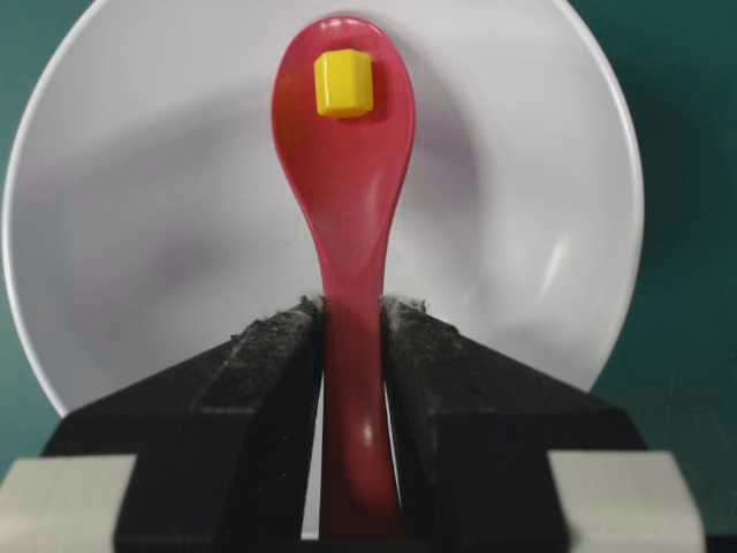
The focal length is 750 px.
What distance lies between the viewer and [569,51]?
0.566 feet

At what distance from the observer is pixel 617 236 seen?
169 mm

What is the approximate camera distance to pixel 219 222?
0.223 metres

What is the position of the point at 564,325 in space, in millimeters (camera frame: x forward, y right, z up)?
(177, 48, -9)

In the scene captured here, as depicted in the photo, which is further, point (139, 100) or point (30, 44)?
point (30, 44)

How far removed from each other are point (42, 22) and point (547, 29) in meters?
0.178

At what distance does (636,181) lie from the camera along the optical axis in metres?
0.164

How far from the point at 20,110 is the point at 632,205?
0.673ft

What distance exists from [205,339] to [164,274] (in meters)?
0.022

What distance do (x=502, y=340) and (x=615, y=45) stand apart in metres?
0.104

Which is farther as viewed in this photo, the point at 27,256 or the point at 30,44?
the point at 30,44

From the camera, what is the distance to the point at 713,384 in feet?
0.717

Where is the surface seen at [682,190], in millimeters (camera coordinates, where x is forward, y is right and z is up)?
(225, 96, 29)

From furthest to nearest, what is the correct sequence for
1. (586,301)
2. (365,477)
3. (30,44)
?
1. (30,44)
2. (586,301)
3. (365,477)

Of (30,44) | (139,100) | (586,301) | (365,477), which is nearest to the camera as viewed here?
(365,477)

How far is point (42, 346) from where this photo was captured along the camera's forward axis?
0.574 feet

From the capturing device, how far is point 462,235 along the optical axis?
0.218m

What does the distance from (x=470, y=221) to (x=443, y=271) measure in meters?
0.016

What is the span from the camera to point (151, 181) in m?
0.211

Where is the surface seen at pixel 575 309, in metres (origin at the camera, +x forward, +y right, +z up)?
(0.176, 0.050, -0.005)

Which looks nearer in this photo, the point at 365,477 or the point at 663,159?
the point at 365,477

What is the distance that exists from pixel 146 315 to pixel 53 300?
0.089 ft

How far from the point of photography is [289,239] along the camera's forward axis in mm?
225
